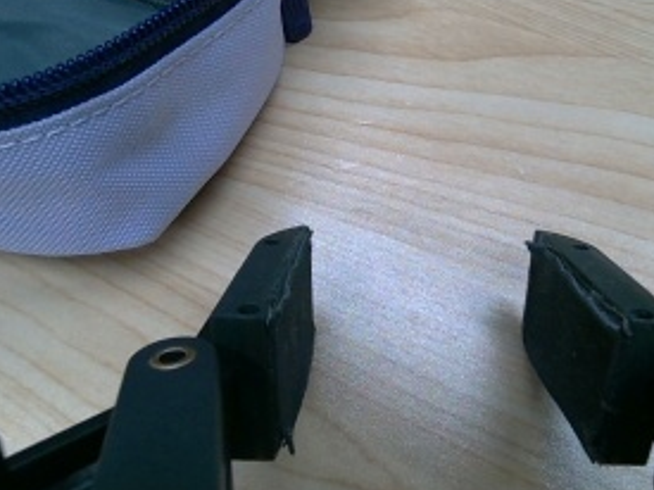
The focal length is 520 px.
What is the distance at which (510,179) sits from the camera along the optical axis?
0.13 metres

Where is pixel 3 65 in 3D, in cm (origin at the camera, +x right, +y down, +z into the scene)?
(-8.1, -4.5, 13.9)

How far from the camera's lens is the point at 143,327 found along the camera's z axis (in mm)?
115

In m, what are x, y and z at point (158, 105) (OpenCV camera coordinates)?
(-0.030, -0.025, 0.098)

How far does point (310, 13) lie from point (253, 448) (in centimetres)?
12.7

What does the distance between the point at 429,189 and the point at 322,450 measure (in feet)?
0.22

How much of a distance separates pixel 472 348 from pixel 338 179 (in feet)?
0.17

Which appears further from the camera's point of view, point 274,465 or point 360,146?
point 360,146

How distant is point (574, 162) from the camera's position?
0.13m

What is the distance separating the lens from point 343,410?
10.2 cm

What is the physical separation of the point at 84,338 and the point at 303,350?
54 millimetres

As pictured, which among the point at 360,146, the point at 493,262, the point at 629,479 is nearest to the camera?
the point at 629,479

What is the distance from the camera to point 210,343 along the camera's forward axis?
0.07 metres

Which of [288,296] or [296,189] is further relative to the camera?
[296,189]

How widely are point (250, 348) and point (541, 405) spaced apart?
2.46 inches

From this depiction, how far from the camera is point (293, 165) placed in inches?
5.26

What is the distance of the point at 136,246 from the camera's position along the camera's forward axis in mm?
113

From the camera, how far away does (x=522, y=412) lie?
0.321ft

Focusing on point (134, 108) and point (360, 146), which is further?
point (360, 146)

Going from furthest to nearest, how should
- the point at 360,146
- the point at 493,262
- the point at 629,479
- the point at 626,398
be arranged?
the point at 360,146
the point at 493,262
the point at 629,479
the point at 626,398

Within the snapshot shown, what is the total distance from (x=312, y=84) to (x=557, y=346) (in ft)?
0.33

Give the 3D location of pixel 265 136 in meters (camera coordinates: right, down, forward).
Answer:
(-0.016, -0.029, 0.139)

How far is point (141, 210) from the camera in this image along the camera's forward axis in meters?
0.11
